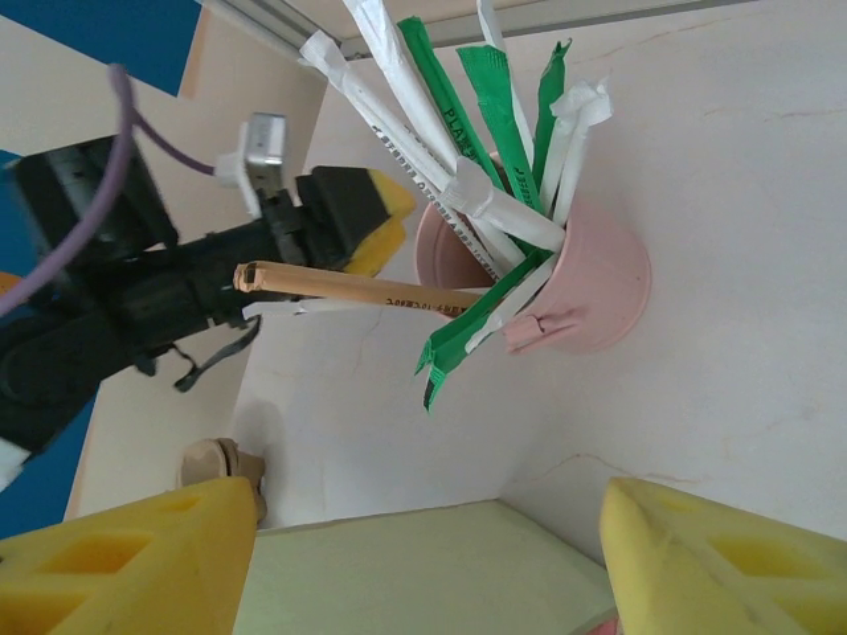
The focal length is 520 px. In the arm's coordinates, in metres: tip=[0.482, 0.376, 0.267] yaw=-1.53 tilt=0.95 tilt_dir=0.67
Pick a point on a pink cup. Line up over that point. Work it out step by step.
Pink cup: pixel (592, 300)
Spot straight below the gripper: (721, 467)
Error right in the picture: about -0.037 m
Error up in the picture: about 0.085 m
Picture right, in the arm's axes = (cos(yaw), sin(yaw)) = (cos(-1.53), sin(-1.53)) = (0.041, -0.999)
Picture up, in the arm's axes = (-sin(yaw), cos(yaw)) = (0.999, 0.041)
Move = error right * picture right + error up * picture up = -0.037 * (0.041, -0.999) + 0.085 * (0.999, 0.041) = (0.083, 0.040) m
New position = tip + move = (0.482, 0.376) + (0.083, 0.040) = (0.565, 0.416) m
Length of the move = sqrt(0.083^2 + 0.040^2) = 0.092 m
Lined up before the move (within 0.02 m)? 0.092 >= 0.02, so no
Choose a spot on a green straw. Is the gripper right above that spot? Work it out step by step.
Green straw: pixel (413, 27)
Spot straight below the gripper: (721, 467)
Error right in the picture: about -0.062 m
Error up in the picture: about 0.190 m
Picture right, in the arm's axes = (cos(yaw), sin(yaw)) = (cos(-1.53), sin(-1.53)) = (0.041, -0.999)
Picture up, in the arm's axes = (-sin(yaw), cos(yaw)) = (0.999, 0.041)
Move = error right * picture right + error up * picture up = -0.062 * (0.041, -0.999) + 0.190 * (0.999, 0.041) = (0.187, 0.070) m
New position = tip + move = (0.482, 0.376) + (0.187, 0.070) = (0.669, 0.446) m
Length of the move = sqrt(0.187^2 + 0.070^2) = 0.200 m
Lined up (within 0.02 m)? 0.200 >= 0.02, so no
